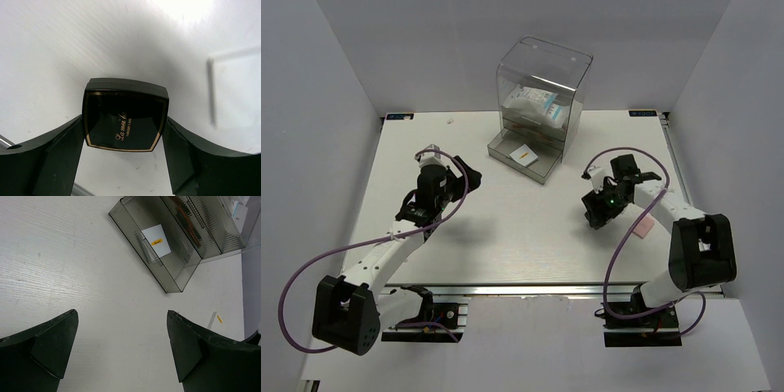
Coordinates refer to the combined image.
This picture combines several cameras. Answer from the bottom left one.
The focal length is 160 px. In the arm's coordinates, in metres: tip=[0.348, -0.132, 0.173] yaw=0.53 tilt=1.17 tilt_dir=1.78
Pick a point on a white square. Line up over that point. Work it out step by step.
White square: at (155, 240)
Spot straight below the gripper: (70, 318)
Offset right in the image ≈ 0.182 m
Offset up in the image ≈ 0.190 m
Image right, in the arm's axes = (cos(yaw), sin(yaw)) = (cos(0.53), sin(0.53)) = (0.863, 0.506)
Image up, in the arm's axes = (-sin(yaw), cos(yaw)) = (-0.506, 0.863)
Move = offset right × image right + offset up × image up = 0.182 × (0.863, 0.506) + 0.190 × (-0.506, 0.863) = (0.061, 0.256) m
Target = tip + move = (0.348, -0.132) + (0.061, 0.256) = (0.409, 0.124) m
Length of the move = √(0.061² + 0.256²) = 0.263 m
Lined up before the move (within 0.02 m)? 0.263 ≥ 0.02, so no
